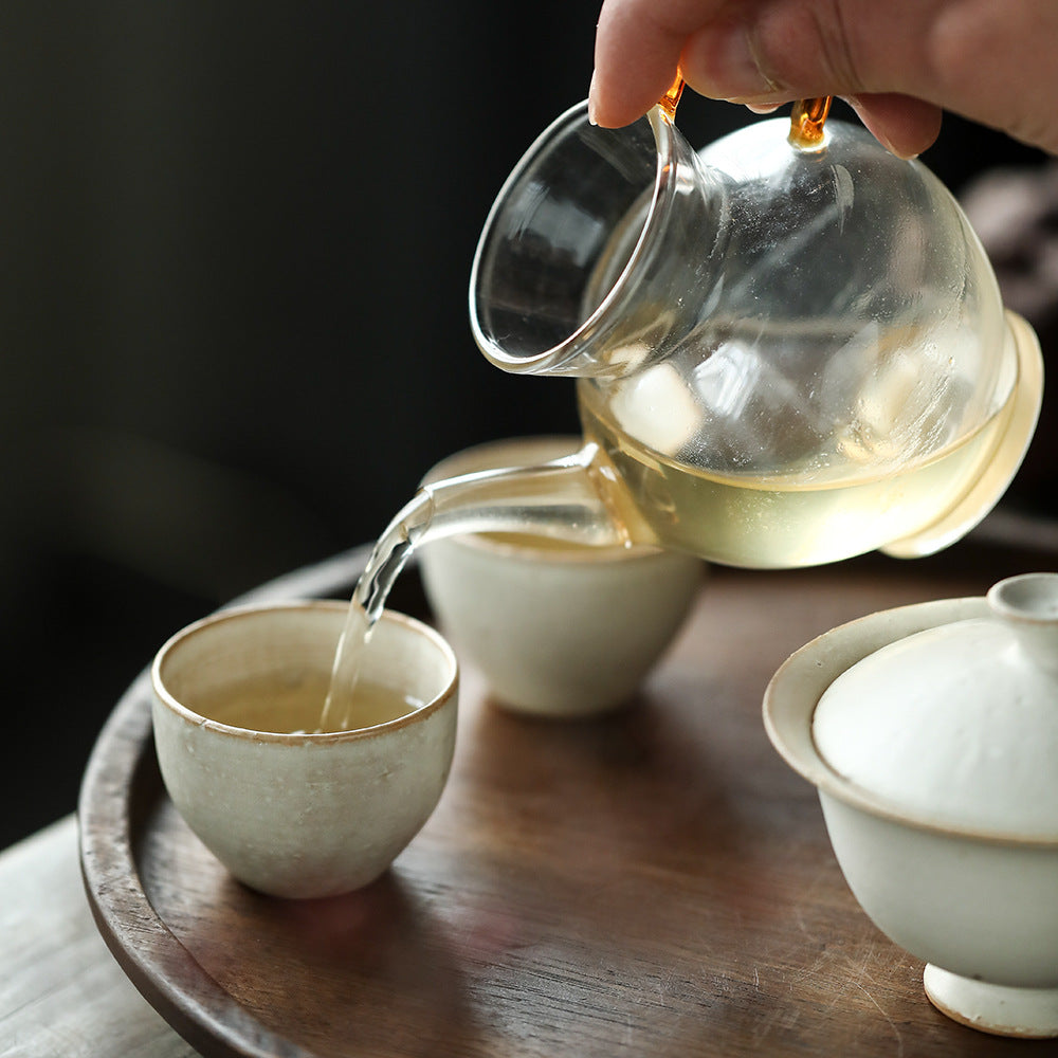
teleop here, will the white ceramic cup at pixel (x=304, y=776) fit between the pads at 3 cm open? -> no
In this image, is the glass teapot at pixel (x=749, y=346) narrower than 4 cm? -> no
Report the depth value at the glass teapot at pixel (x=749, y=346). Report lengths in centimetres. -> The camera is 44 cm from the glass teapot at pixel (x=749, y=346).
